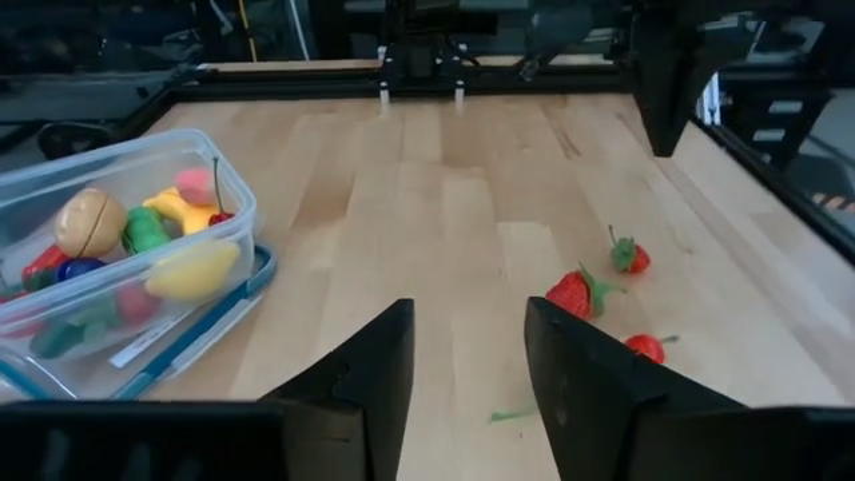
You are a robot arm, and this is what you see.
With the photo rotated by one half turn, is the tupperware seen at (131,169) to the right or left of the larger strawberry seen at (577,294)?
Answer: Right.
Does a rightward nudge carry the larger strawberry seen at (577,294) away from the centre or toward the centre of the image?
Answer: Away from the centre.
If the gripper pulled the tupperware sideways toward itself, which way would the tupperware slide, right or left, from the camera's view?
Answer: Right.
